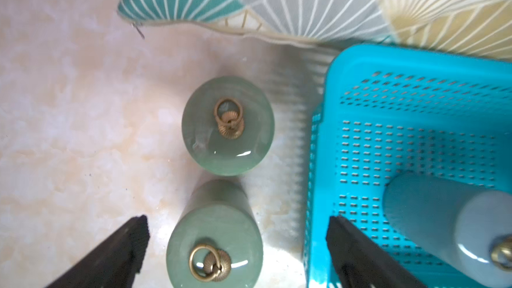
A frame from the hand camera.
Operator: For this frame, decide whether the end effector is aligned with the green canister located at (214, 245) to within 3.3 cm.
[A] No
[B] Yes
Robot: A
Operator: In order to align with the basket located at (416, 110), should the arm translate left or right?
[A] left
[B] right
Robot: B
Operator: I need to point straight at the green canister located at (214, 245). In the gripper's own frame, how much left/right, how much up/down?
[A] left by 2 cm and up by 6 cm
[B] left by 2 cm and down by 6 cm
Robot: B
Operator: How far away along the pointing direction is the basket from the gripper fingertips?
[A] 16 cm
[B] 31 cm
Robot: A
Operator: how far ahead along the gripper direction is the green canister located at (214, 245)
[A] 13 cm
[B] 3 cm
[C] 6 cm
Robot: B
